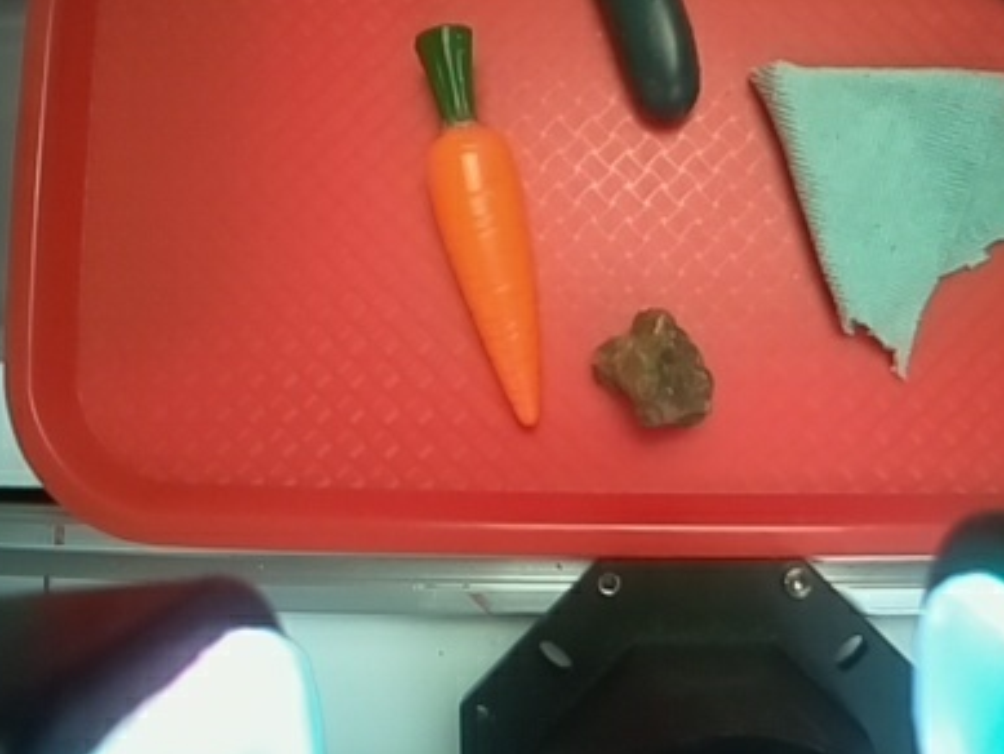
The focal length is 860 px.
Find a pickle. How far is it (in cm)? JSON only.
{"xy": [643, 16], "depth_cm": 27.0}
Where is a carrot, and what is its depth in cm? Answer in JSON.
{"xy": [486, 236], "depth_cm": 26.4}
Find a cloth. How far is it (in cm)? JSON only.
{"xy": [920, 194], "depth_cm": 27.5}
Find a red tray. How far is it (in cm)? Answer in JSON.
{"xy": [228, 432], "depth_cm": 27.7}
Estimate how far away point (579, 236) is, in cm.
28.1
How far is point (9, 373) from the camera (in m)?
0.27
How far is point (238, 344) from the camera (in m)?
0.28
